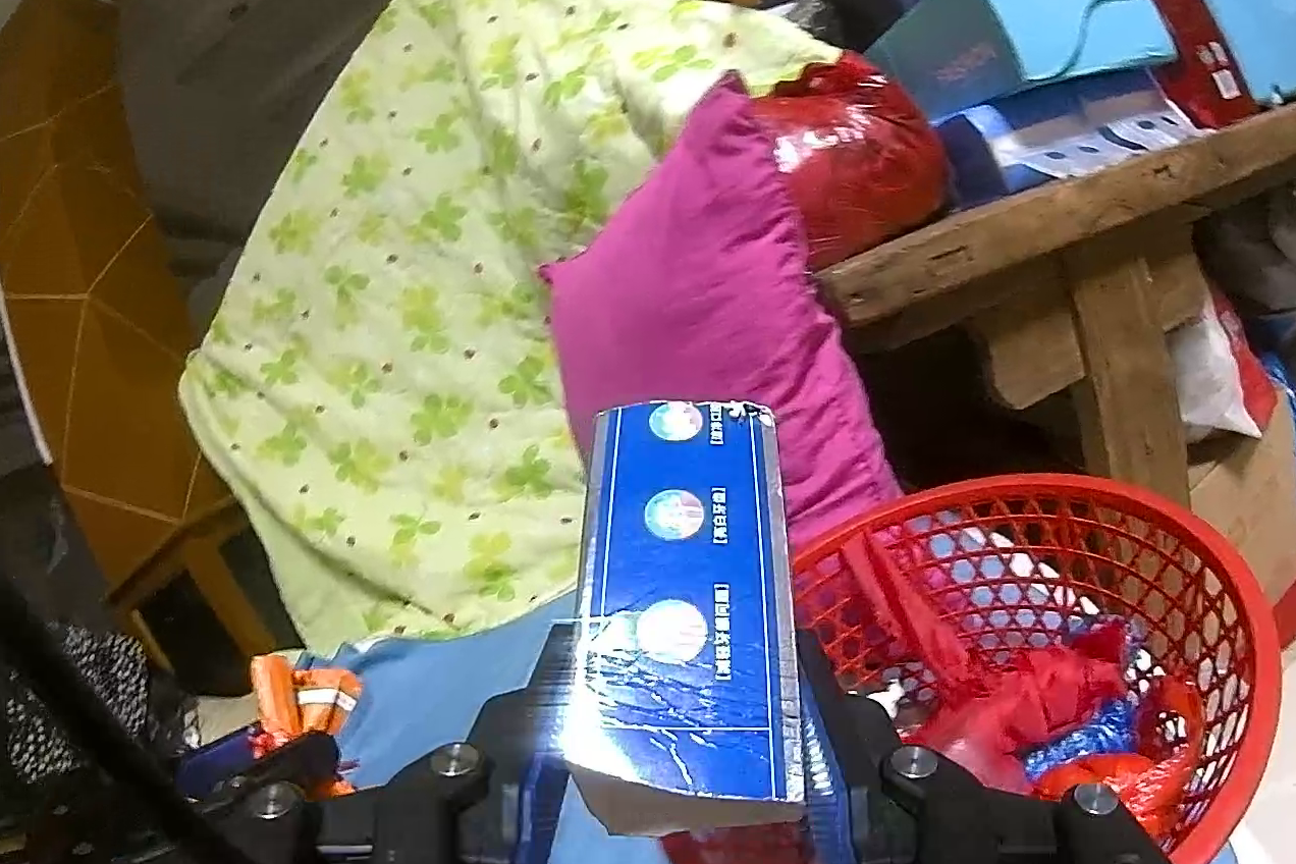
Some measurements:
Would you mind estimating how wide the blue box is?
38 mm
Of the wooden table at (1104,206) and the blue box, which has the smaller depth?
the blue box
